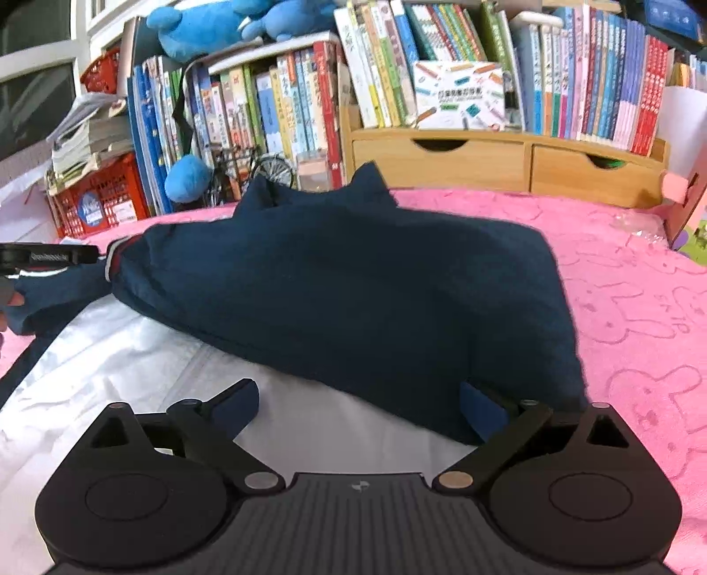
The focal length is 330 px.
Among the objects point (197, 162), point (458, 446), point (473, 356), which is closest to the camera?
point (458, 446)

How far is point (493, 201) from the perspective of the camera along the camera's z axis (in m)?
0.36

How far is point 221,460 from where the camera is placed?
0.06m

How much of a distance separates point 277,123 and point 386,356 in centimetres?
43.5

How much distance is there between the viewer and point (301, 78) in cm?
37.7

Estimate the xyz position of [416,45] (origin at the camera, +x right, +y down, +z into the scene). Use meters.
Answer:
(0.077, -0.364, 0.350)

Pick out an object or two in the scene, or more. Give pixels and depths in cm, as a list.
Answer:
- pink bunny-print blanket (628, 283): 21.0 cm

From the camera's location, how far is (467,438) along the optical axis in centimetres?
11.7

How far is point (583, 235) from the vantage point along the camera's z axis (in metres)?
0.28

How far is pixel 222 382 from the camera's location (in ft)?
0.51

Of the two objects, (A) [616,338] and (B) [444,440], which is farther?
(A) [616,338]

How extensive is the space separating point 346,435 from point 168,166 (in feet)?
1.69

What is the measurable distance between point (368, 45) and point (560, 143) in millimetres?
291

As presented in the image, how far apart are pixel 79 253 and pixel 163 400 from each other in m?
0.18

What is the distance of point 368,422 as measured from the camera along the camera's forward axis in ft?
0.43

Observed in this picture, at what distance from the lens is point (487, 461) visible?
6.1 centimetres

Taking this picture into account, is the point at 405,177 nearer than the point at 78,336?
No

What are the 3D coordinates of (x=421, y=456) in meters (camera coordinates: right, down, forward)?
(0.024, 0.058, 0.118)
